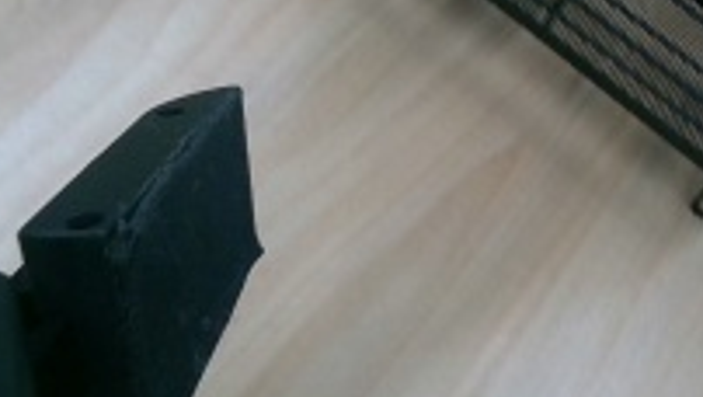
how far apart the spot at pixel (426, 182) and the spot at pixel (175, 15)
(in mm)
103 millimetres
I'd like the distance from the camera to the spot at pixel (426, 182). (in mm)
255 millimetres
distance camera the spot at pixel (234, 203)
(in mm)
107 millimetres
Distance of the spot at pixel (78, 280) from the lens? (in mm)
78 millimetres
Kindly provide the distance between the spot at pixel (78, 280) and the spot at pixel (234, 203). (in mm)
32 millimetres
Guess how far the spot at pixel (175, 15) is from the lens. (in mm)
266 millimetres
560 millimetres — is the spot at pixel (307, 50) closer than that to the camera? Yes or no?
Yes
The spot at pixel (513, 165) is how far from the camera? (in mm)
267 millimetres
